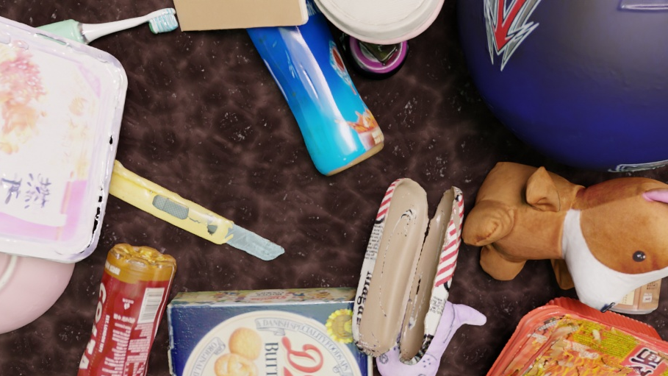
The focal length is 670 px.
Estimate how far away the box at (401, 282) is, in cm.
59.5
